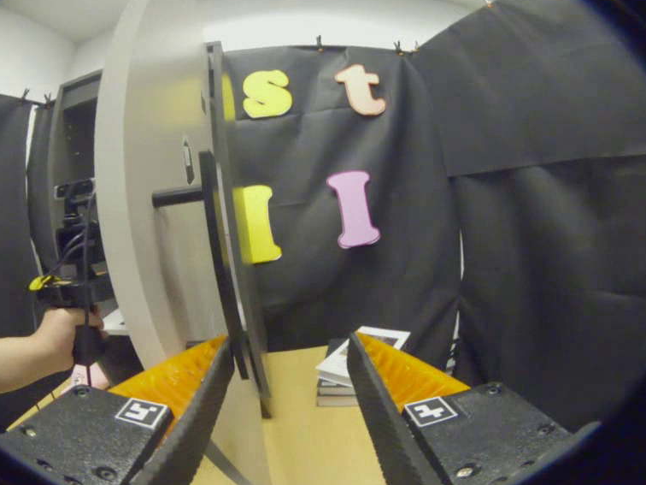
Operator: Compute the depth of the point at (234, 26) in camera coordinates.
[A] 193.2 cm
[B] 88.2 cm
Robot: B
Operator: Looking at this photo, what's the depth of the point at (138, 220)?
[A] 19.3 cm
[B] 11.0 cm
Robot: B
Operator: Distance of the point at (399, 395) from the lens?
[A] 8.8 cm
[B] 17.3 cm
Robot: A
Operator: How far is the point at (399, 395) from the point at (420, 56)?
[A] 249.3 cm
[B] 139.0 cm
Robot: B
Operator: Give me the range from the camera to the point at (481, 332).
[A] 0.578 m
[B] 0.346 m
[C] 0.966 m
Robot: C
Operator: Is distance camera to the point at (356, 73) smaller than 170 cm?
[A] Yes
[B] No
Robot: A
